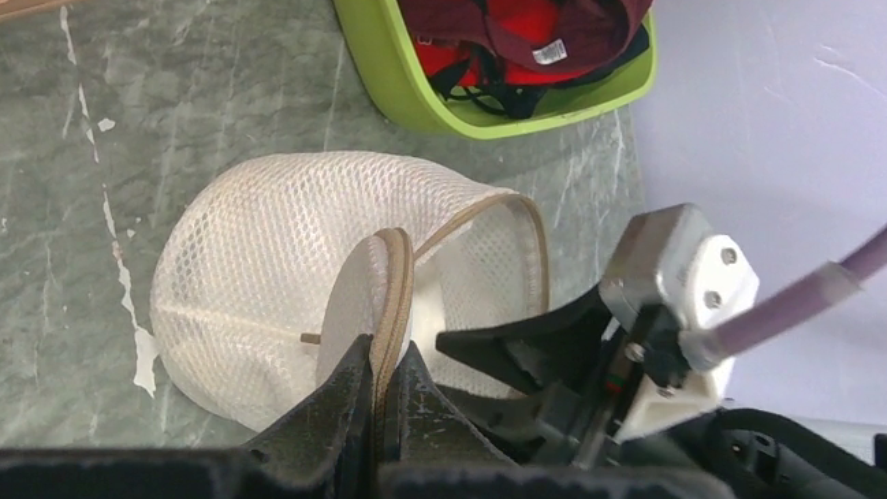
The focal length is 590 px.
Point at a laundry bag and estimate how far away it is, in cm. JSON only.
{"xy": [332, 246], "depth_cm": 28.9}
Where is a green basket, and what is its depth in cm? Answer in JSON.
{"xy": [405, 97], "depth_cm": 39.6}
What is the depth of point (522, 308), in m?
0.34
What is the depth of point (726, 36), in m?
0.67
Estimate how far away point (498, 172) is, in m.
0.54
